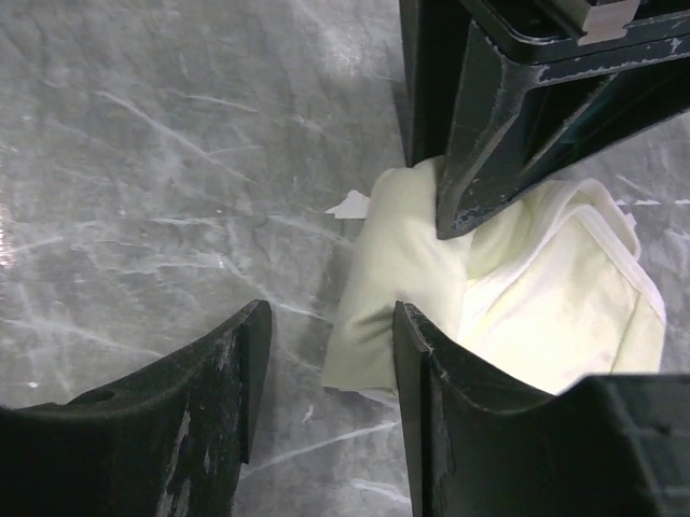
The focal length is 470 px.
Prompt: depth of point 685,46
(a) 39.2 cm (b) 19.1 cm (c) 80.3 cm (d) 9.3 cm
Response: (d) 9.3 cm

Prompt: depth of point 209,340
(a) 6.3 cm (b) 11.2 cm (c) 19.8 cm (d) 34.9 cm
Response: (b) 11.2 cm

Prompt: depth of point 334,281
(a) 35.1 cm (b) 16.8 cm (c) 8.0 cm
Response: (b) 16.8 cm

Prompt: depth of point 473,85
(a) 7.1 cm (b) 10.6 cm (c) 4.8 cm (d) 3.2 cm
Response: (b) 10.6 cm

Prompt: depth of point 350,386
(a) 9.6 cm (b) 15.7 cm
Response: (b) 15.7 cm

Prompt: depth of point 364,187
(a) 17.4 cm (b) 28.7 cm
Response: (a) 17.4 cm

